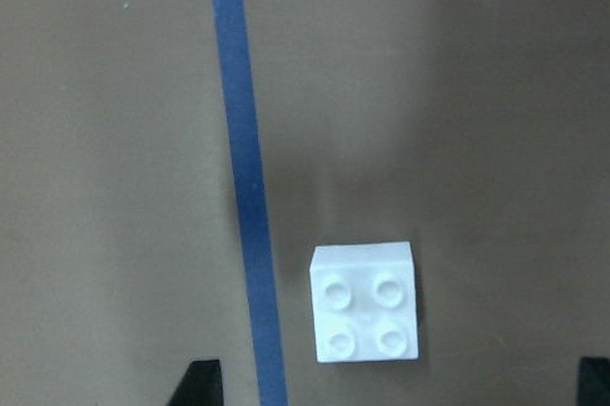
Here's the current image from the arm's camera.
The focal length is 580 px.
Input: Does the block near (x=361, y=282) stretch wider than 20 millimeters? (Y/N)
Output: Y
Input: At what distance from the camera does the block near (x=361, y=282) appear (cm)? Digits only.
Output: 18
